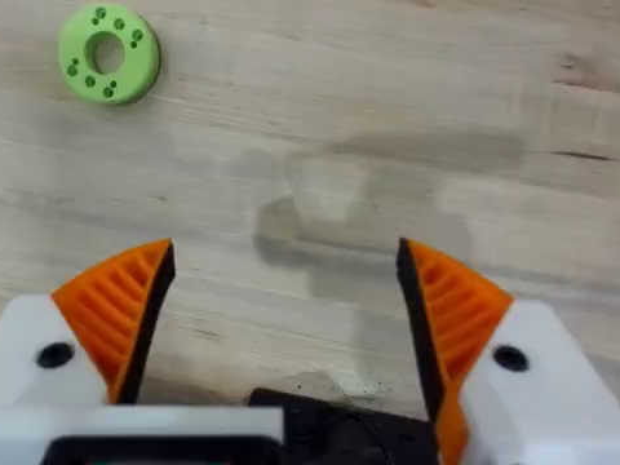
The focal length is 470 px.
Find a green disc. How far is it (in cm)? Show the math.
Location: (100, 20)
Edge pixels: (58, 53), (159, 53)
Size in the image = 159 − 58 = 101 px
Actual size ≈ 9.2 cm
Depth = focal length × actual size ÷ size in the image = 470 × 9.2 ÷ 101 = 42.8 cm
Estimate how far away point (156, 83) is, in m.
0.45
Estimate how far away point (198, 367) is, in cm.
47.9
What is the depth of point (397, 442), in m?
0.46
